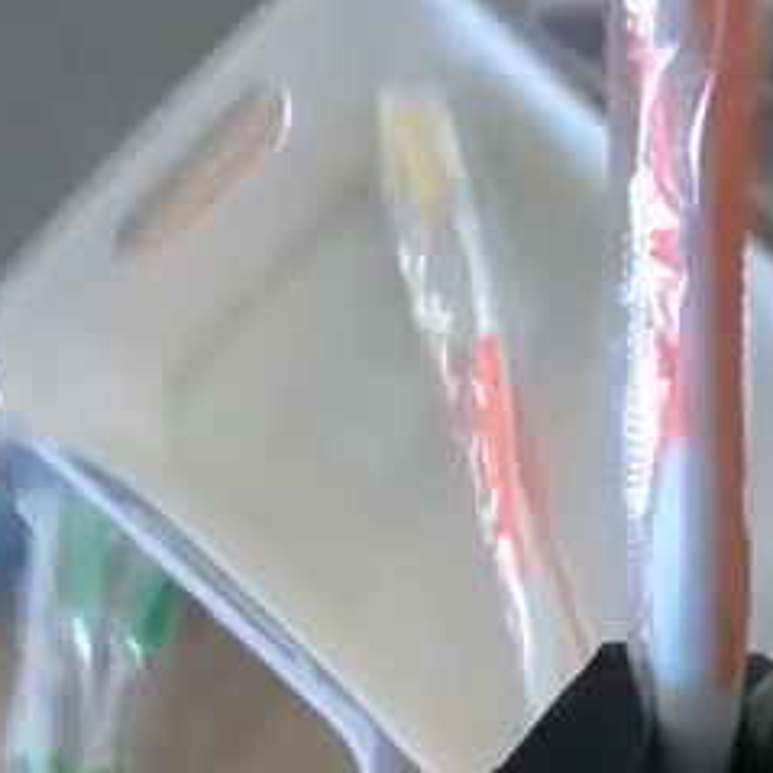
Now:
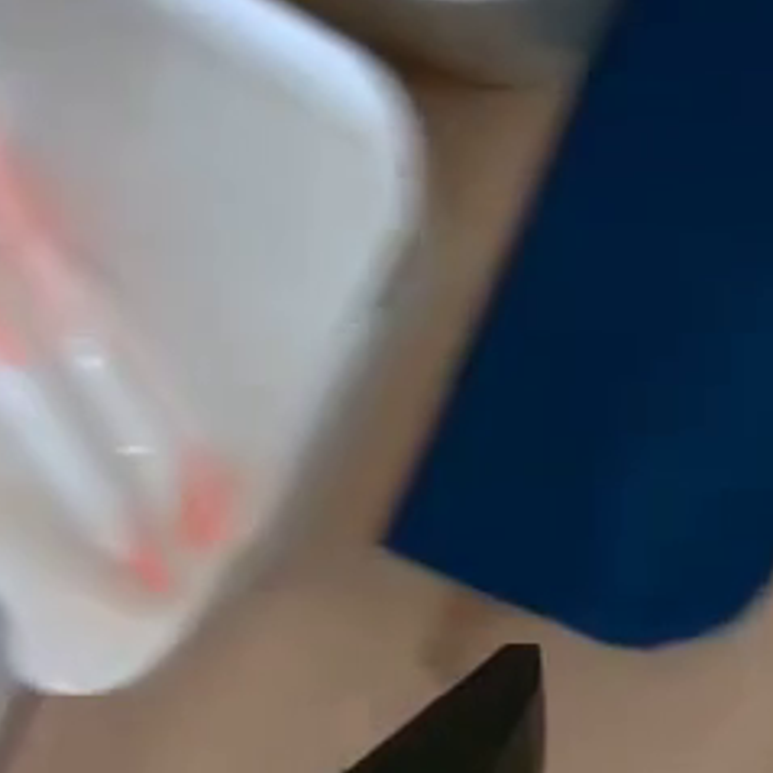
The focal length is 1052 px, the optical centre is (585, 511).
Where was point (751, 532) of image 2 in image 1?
out of view
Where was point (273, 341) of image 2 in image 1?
hidden
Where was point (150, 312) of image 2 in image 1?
[594, 546]
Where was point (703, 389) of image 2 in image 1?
out of view
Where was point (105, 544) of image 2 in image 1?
out of view
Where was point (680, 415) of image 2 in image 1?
out of view
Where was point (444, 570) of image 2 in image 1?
out of view
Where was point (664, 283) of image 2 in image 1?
out of view
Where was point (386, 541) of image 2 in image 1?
out of view
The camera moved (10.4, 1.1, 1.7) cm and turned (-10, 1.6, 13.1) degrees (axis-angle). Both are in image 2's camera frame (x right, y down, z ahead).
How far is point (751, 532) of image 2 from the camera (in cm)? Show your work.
Same point in image 1: out of view, so can't triangulate
Depth by eye ≈ 27.4 cm
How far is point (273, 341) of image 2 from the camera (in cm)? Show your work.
Same point in image 1: hidden, so can't triangulate
Depth by eye ≈ 27.3 cm
